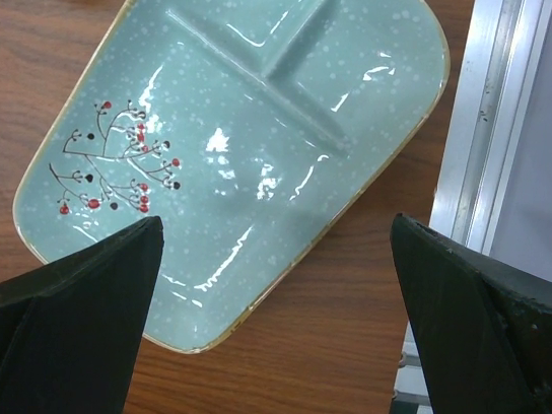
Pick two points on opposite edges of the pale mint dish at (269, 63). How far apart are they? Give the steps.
True size: about 13.5 cm
Edge pixels: (108, 33), (346, 207)
Apparent size = sqrt((346 - 108)^2 + (207 - 33)^2) = 295 px
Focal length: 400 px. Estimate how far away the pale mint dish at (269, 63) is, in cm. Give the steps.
Depth = focal length * true size / apparent size = 400 * 13.5 / 295 = 18.3 cm
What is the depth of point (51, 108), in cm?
21.9
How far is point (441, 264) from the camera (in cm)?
10.2
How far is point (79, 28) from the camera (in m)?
0.207
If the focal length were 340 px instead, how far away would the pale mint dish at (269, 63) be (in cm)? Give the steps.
Depth = focal length * true size / apparent size = 340 * 13.5 / 295 = 15.6 cm
